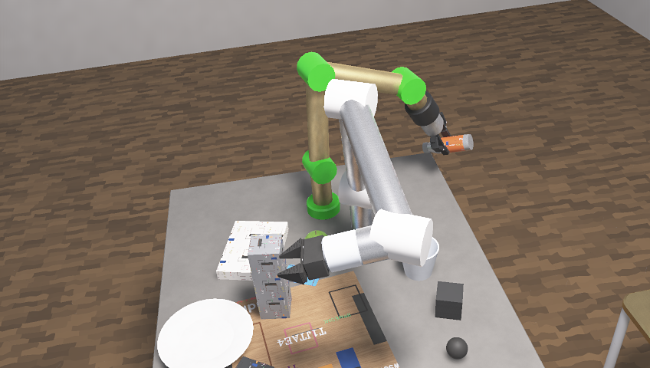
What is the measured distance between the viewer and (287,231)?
5.117 feet

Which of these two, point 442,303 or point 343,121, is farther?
point 442,303

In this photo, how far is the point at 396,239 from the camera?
960 millimetres

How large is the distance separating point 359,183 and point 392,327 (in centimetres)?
31.7

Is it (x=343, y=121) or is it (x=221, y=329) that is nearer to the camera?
(x=343, y=121)

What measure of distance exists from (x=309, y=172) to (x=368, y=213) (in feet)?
0.711

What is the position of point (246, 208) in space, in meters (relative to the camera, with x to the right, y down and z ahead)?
(-0.216, 0.066, 1.669)

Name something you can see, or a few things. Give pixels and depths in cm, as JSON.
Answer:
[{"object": "block", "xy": [449, 300], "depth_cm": 127.2}, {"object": "ball", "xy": [457, 348], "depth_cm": 119.4}, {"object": "bottle", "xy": [452, 144], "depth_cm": 165.1}, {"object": "plate", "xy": [205, 335], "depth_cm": 131.0}]

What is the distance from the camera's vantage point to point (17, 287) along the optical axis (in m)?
2.588

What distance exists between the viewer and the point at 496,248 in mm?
2561

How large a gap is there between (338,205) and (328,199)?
0.035m

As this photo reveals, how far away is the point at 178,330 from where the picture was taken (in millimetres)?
1321

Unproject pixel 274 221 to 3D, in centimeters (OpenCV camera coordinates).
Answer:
(-13.2, 9.8, 156.8)

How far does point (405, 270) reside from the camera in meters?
1.399

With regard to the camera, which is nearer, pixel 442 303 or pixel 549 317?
pixel 442 303

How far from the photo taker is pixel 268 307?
1316 mm

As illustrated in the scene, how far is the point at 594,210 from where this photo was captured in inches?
106.51

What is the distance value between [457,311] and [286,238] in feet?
1.580
